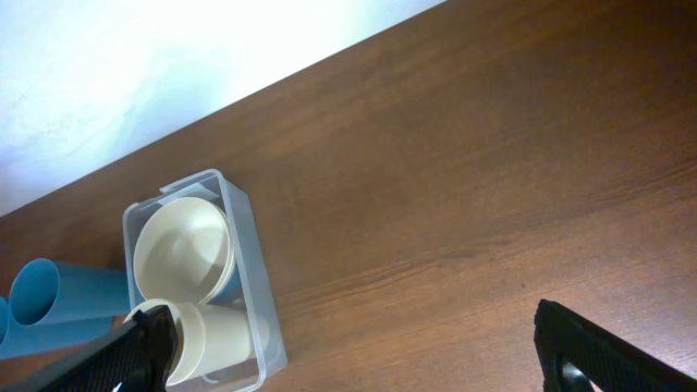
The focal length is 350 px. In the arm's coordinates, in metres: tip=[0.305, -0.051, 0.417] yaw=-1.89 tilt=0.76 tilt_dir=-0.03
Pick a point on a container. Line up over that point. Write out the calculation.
Container: pixel (269, 359)
Spot straight below the gripper: (428, 307)
Gap right in the picture ≈ -0.209 m
Gap up in the picture ≈ -0.069 m
Picture right, in the arm's axes = (cos(yaw), sin(yaw)) = (cos(-1.89), sin(-1.89)) = (-0.314, -0.949)
Picture up, in the arm's axes = (-sin(yaw), cos(yaw)) = (0.949, -0.314)
Move = gap right · picture right + gap up · picture up = -0.209 · (-0.314, -0.949) + (-0.069) · (0.949, -0.314) = (0.000, 0.220) m
New position = tip + move = (0.305, -0.051) + (0.000, 0.220) = (0.305, 0.169) m
Distance to move = √(0.000² + 0.220²) = 0.220 m
Lined up before the move (within 0.02 m)? 0.220 ≥ 0.02, so no
